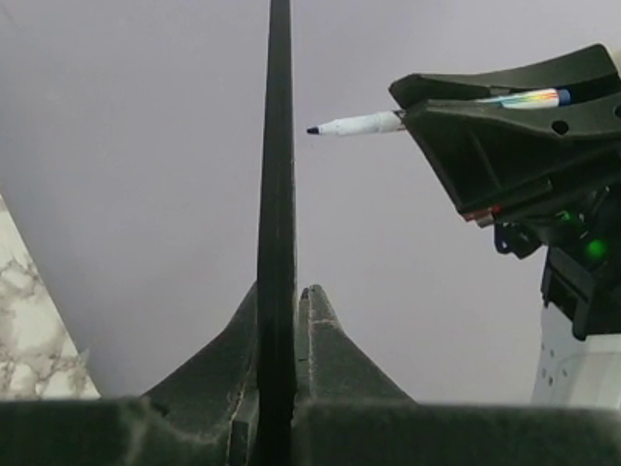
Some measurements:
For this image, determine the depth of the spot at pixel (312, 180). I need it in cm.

72.6 cm

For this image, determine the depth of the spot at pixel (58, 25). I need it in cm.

68.6 cm

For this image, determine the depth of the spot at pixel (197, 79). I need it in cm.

70.5 cm

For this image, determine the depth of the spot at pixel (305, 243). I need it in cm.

74.1 cm

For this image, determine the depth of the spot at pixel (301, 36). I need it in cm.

69.3 cm

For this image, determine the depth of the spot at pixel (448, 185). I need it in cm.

31.4 cm

